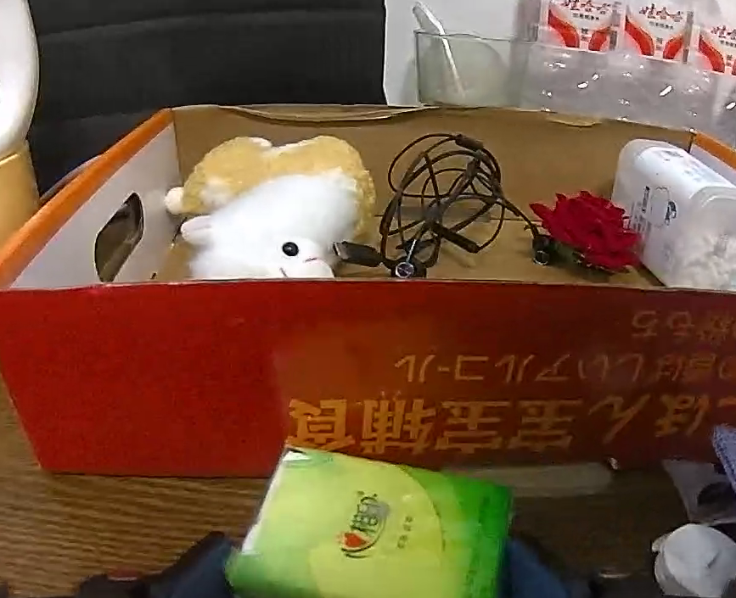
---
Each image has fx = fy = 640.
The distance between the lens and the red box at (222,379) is 165 millimeters.
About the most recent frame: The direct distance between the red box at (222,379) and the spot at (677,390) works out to 132 millimeters.
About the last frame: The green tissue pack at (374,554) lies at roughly 133 millimeters from the camera.
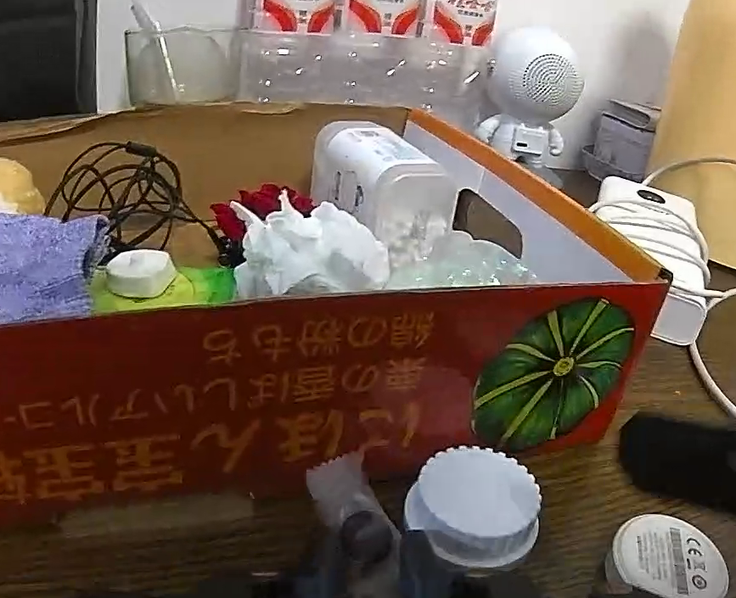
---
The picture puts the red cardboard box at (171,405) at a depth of 149 millimeters.
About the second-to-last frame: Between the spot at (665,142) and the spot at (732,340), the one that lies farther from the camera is the spot at (665,142).
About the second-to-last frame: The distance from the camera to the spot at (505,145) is 360 millimeters.
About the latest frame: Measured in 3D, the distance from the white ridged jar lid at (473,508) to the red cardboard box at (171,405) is 83 millimeters.
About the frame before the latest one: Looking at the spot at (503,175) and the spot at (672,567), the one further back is the spot at (503,175).
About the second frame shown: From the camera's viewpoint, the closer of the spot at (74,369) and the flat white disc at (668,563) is the spot at (74,369).
